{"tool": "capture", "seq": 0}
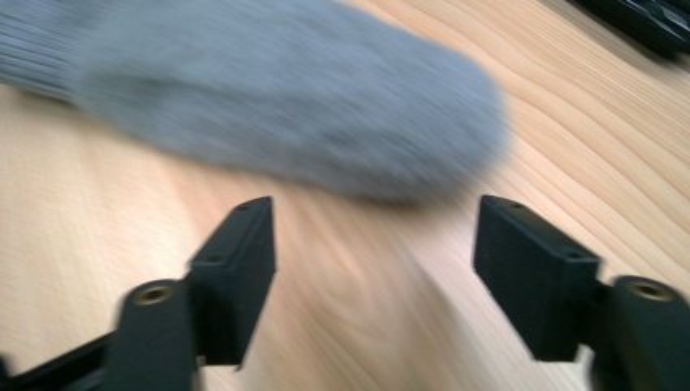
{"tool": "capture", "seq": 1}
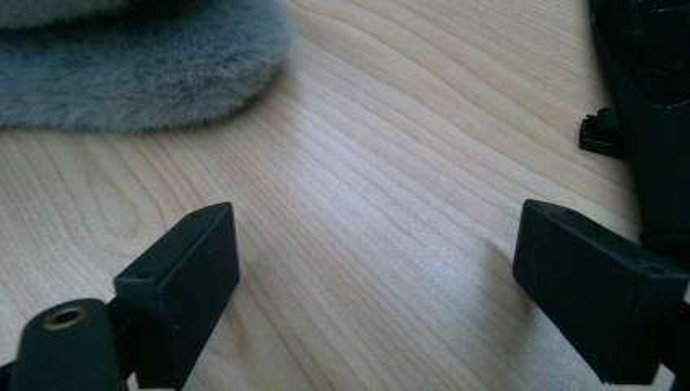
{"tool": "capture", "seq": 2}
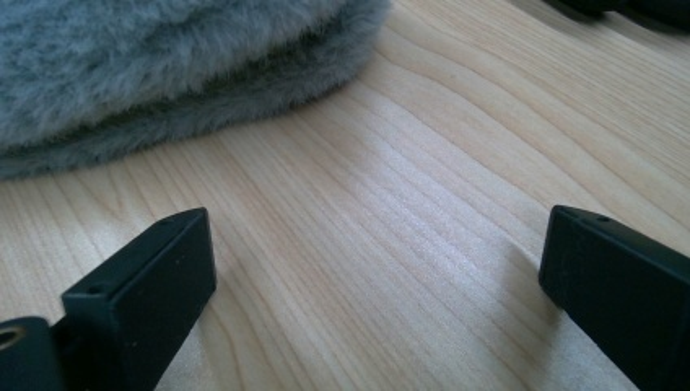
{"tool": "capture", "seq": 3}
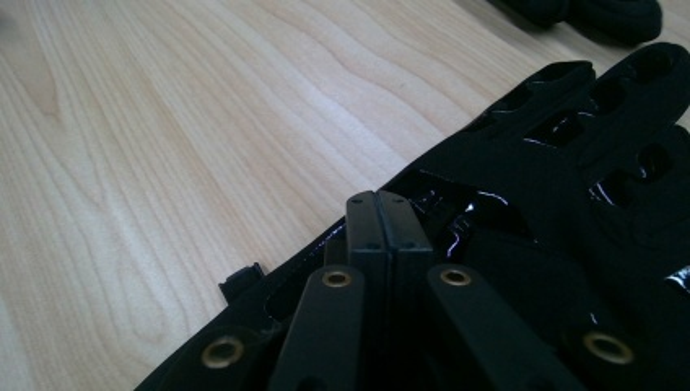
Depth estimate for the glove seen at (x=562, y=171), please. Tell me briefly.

Depth: 4.1 in.

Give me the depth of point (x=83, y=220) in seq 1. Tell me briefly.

Somewhere near 4.3 in.

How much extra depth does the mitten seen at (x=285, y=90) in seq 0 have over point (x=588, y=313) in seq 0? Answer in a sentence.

I'd say 2.1 in.

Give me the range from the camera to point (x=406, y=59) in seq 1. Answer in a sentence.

It's roughly 5.7 in from the lens.

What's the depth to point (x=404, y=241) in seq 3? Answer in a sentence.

The camera is 3.0 in from point (x=404, y=241) in seq 3.

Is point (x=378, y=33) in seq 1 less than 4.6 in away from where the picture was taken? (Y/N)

N

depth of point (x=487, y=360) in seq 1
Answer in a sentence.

It's roughly 3.6 in from the lens.

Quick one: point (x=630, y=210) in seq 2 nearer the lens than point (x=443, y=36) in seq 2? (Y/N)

Y

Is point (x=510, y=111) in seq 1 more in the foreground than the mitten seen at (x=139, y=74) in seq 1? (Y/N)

N

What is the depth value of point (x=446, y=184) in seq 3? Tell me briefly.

Close to 4.2 in.

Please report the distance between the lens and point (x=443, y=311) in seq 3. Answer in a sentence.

The depth is 2.4 in.

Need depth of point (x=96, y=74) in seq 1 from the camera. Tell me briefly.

4.4 in.

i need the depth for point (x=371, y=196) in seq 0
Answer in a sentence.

Its depth is about 5.1 in.

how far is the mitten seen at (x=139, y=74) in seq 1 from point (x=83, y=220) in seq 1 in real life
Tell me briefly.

~1.9 in

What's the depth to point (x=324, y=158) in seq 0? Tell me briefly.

About 4.8 in from the camera.

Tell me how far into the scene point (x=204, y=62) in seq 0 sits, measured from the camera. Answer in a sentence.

Its depth is about 5.1 in.

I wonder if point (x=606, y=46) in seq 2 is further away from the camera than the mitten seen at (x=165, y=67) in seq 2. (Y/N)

Y

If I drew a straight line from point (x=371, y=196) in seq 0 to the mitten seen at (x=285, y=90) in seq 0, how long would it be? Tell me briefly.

~1.9 in

